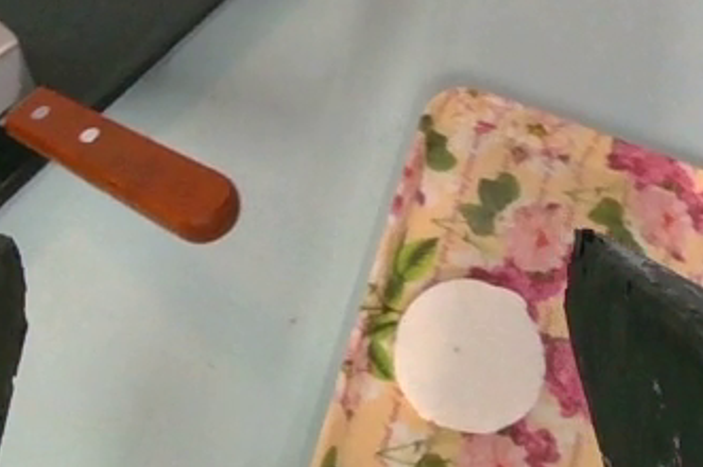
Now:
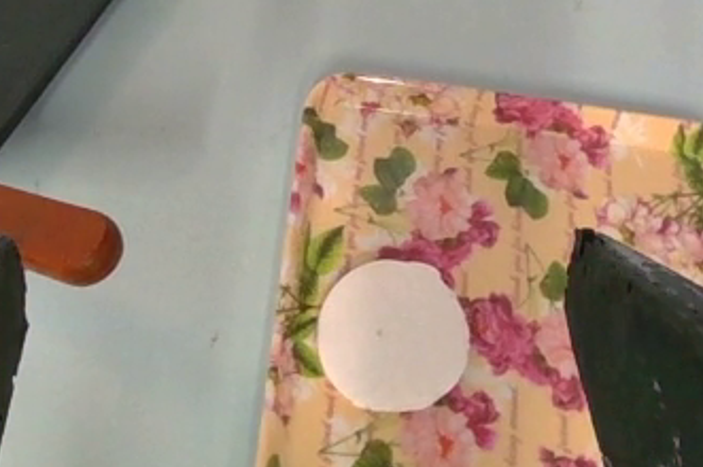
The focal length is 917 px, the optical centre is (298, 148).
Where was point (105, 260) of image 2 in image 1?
[221, 221]
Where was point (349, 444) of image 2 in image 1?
[406, 452]
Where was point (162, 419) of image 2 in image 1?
[230, 387]
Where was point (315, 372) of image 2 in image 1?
[386, 375]
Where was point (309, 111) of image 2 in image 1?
[426, 118]
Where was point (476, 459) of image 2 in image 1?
out of view
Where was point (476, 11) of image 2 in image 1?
[606, 54]
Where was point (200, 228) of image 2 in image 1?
[299, 210]
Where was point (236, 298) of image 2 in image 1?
[322, 286]
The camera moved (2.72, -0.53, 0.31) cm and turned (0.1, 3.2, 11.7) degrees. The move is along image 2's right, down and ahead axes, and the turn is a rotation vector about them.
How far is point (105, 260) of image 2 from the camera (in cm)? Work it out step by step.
In image 1: (221, 221)
Lens distortion: small
With the camera's turn undone = (221, 221) rotated by (-0.1, -3.2, -11.7) degrees = (186, 242)
Shift in x = 186 - 105 = 81 px
Pixels from centre = 186 - 298 = -112 px
Depth = (focal length * move right - pixels from centre * move ahead) / shift = (917 * 2.72 - (-112) * 0.31) / 81 = (2494.24 - (-34.72)) / 81 = 2528.96 / 81 = 31.2 cm
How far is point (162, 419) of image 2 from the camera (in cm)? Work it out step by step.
In image 1: (230, 387)
Lens distortion: small
With the camera's turn undone = (230, 387) rotated by (-0.1, -3.2, -11.7) degrees = (229, 404)
Shift in x = 229 - 162 = 67 px
Pixels from centre = 229 - 298 = -69 px
Depth = (focal length * move right - pixels from centre * move ahead) / shift = (917 * 2.72 - (-69) * 0.31) / 67 = (2494.24 - (-21.39)) / 67 = 2515.63 / 67 = 37.5 cm
